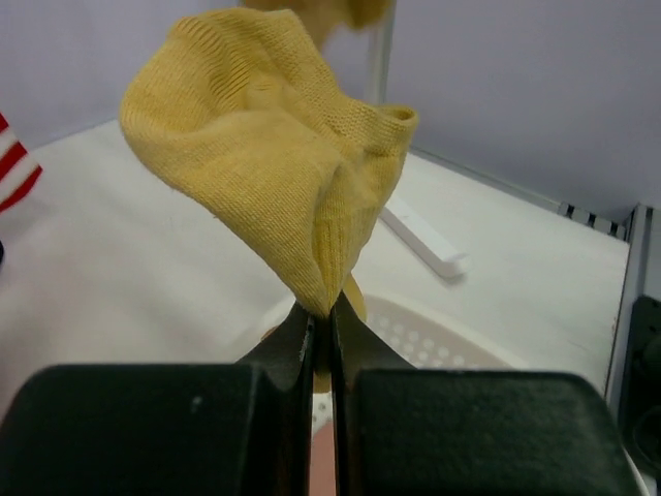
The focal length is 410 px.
the sock length: 2.8 inches
